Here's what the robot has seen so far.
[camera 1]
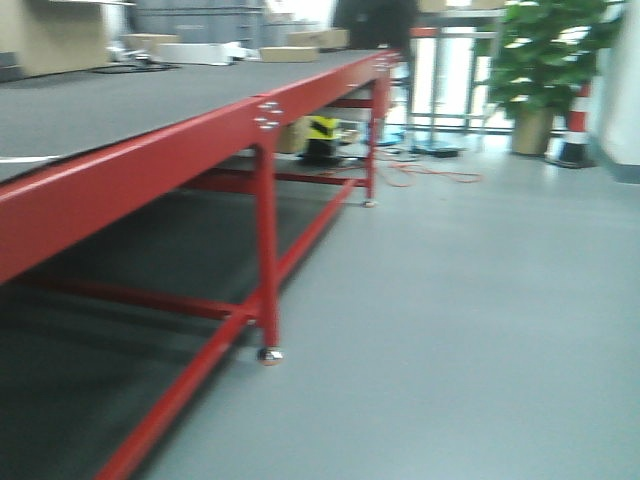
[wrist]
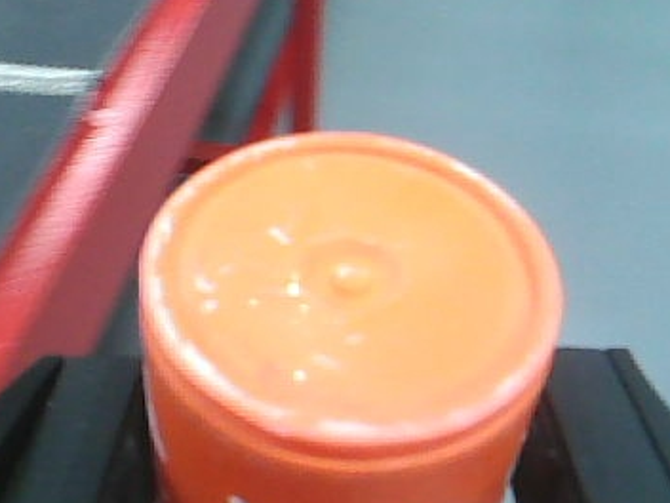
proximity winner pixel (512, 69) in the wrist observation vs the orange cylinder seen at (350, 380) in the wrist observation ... the orange cylinder seen at (350, 380) in the wrist observation
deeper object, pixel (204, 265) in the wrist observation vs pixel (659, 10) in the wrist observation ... pixel (659, 10) in the wrist observation
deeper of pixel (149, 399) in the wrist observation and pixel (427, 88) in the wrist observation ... pixel (427, 88) in the wrist observation
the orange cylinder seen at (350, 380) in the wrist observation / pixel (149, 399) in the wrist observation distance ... 0.025 m
